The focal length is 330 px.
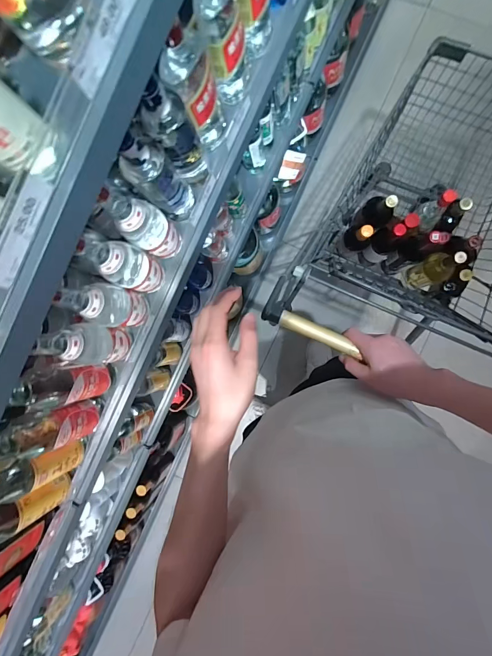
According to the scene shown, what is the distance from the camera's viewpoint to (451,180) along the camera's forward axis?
1002 mm

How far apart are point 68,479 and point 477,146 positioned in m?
1.336

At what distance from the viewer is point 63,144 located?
306 millimetres

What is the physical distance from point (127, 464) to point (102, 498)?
10.4 centimetres

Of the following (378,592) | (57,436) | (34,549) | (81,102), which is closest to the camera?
(378,592)

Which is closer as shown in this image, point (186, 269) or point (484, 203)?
point (186, 269)

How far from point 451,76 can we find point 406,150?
20.2cm

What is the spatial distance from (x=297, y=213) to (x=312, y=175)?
0.160m

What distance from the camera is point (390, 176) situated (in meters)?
1.064

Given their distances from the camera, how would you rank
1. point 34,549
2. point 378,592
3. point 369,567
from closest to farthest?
point 378,592 < point 369,567 < point 34,549

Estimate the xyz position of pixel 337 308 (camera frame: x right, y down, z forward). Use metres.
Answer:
(0.398, -0.085, 1.419)

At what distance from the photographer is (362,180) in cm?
109.4

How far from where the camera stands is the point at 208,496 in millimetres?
377

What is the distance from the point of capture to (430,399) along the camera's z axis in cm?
44.7

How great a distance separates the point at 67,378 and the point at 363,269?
0.879 metres

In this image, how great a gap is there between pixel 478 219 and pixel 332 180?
64.5cm

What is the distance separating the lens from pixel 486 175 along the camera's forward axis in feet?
3.130

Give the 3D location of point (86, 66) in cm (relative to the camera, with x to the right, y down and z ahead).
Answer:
(-14.0, -22.9, 28.7)

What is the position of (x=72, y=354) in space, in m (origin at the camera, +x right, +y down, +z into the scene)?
(-0.270, 0.041, 0.507)

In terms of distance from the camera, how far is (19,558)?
58.8 cm

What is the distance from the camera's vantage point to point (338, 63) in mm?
1141

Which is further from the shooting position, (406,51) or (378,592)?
(406,51)

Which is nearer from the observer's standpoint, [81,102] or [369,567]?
[369,567]
